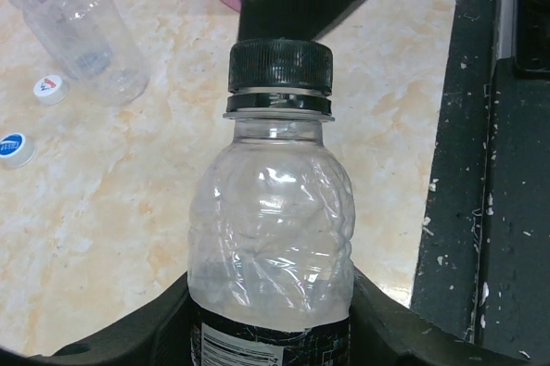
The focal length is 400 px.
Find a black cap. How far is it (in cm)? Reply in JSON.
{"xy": [271, 63], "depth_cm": 10.1}
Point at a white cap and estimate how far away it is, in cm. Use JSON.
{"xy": [49, 89], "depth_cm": 39.8}
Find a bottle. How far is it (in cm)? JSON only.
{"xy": [271, 268], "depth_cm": 10.0}
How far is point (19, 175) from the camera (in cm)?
36.3
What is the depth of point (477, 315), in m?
0.239
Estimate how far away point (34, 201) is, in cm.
34.3
